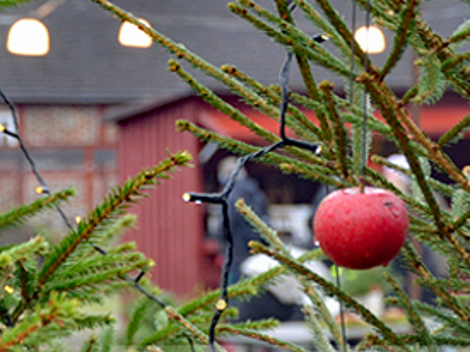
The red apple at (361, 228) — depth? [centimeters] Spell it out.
one hundred two centimetres
